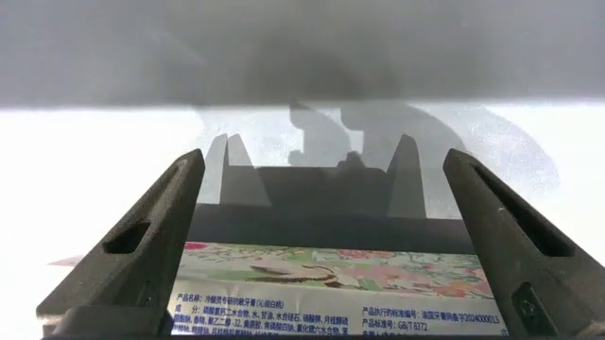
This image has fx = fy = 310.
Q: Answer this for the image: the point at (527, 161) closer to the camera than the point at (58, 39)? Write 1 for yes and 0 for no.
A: 1
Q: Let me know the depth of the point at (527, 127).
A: 15.4 cm
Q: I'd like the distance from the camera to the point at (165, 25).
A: 17.3 cm
